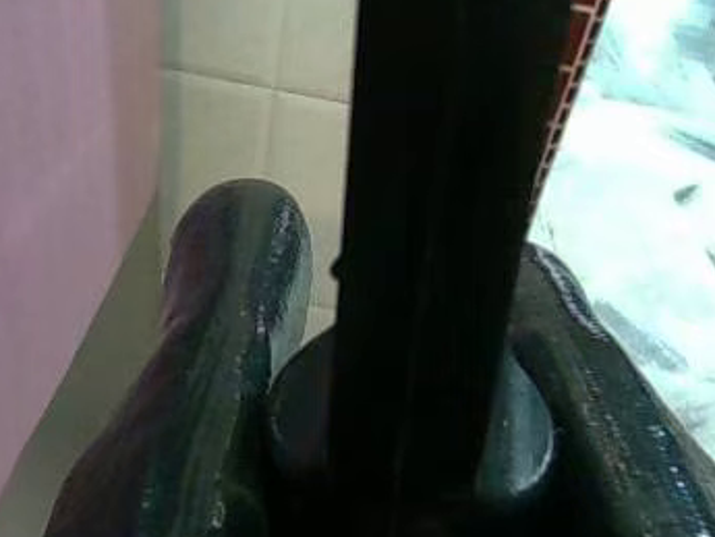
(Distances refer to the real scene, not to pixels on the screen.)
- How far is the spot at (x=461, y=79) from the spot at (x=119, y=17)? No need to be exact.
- I get 48 cm.
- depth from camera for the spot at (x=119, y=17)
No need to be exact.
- Approximately 49 cm.
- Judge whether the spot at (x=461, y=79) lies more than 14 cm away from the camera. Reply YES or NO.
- NO
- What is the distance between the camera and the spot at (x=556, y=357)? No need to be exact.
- Close to 7 cm.
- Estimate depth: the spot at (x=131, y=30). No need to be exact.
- It's roughly 52 cm from the lens.
